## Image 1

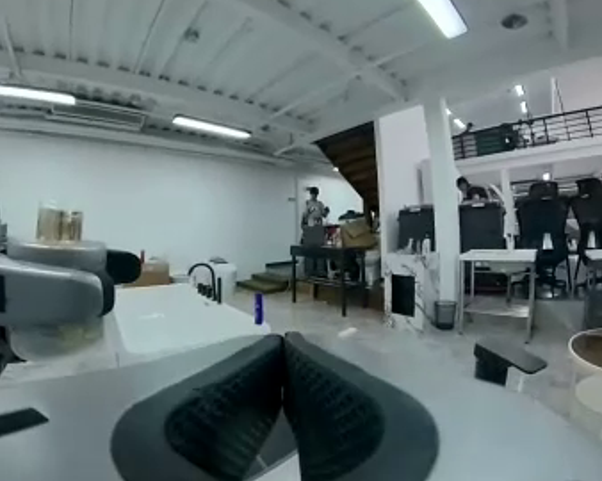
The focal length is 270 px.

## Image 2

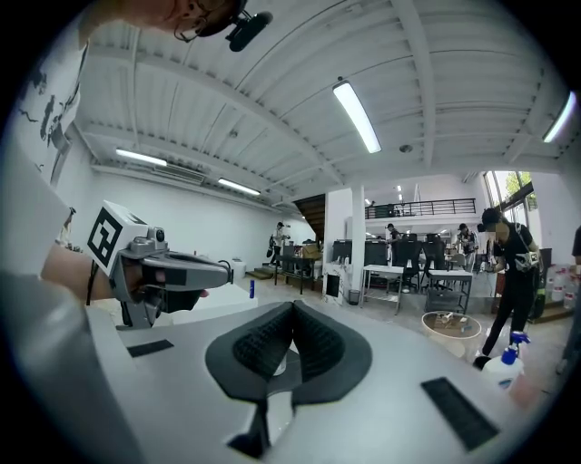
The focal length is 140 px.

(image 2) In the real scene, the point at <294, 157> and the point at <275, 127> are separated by 1.06 m, point to point.
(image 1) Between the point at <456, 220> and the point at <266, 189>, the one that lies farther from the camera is the point at <266, 189>.
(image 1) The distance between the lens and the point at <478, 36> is 2.09 m.
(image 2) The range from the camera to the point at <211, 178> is 3.45 m.
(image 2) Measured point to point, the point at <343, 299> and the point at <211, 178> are 4.58 m apart.
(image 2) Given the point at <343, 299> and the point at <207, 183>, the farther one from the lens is the point at <207, 183>.
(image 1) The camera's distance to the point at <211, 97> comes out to 3.24 m.
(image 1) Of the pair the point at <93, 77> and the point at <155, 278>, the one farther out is the point at <155, 278>.
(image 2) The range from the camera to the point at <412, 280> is 2.70 m.
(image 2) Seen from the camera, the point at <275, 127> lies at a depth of 1.76 m.
